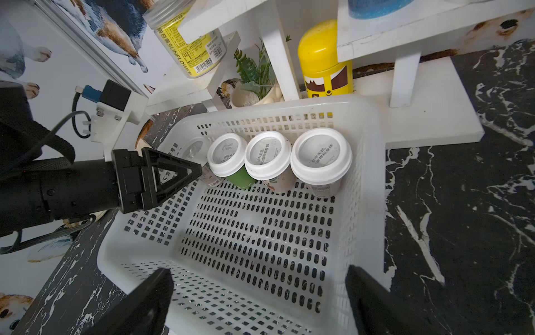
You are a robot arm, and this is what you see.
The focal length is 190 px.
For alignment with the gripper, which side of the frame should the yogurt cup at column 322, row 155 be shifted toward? Left.
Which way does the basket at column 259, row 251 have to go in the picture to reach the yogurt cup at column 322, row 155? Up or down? Up.
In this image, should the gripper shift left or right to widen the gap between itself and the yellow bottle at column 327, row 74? Left.
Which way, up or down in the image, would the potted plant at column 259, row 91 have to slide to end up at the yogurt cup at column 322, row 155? Down.
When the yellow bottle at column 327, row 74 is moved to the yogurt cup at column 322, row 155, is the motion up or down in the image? Down.
